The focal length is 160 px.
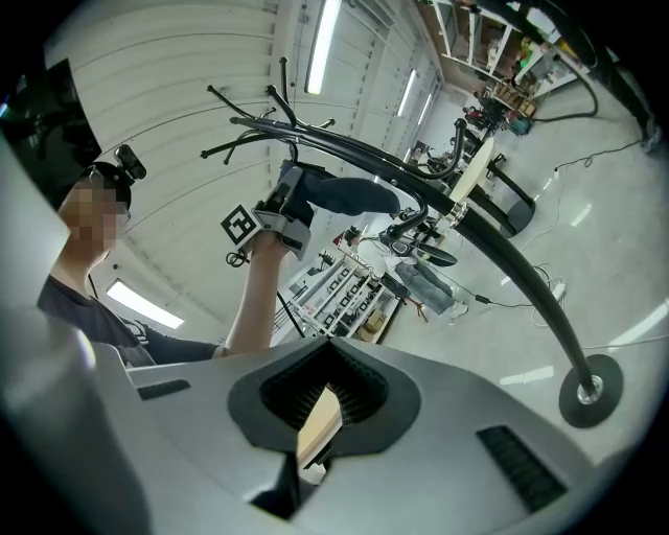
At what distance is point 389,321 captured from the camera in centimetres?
334.9

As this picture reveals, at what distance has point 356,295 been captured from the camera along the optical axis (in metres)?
3.767

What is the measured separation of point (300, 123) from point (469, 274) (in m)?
2.439

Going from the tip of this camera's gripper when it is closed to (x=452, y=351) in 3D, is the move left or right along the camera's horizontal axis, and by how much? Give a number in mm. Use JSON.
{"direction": "right", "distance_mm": 1184}

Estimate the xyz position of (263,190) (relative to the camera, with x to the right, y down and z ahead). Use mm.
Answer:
(-1016, -1071, 2104)

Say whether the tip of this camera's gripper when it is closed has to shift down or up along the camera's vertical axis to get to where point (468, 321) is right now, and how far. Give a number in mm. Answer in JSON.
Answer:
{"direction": "down", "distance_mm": 550}

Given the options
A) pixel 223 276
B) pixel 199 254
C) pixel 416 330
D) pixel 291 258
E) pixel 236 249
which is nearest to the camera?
pixel 236 249

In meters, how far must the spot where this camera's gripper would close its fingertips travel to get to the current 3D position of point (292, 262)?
3.910

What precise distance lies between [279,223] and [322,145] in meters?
0.201

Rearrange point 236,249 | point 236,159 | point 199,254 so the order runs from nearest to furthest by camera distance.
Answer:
point 236,249 → point 236,159 → point 199,254

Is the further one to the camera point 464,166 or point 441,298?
point 464,166

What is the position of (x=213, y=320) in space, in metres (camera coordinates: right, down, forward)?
(-2.448, 1.184, 2.687)

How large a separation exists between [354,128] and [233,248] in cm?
361.5

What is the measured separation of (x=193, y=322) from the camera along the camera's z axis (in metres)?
2.215

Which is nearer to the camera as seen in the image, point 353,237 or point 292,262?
point 353,237

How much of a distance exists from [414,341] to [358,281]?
2201 millimetres

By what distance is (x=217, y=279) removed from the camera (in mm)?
2328

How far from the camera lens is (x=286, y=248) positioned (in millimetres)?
289

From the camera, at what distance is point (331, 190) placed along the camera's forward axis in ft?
0.911

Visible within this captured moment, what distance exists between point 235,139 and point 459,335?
3136 millimetres

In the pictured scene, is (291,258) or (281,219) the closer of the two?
(281,219)

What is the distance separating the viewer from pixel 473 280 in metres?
1.581

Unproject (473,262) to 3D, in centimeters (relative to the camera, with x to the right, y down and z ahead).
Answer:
(196.9, -0.2, 178.0)

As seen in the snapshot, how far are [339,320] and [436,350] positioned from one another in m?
2.286

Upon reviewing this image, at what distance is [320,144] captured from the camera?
0.294m

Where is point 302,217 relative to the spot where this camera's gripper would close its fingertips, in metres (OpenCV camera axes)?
(-0.054, -0.144, 0.202)

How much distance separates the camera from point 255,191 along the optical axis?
1996 millimetres
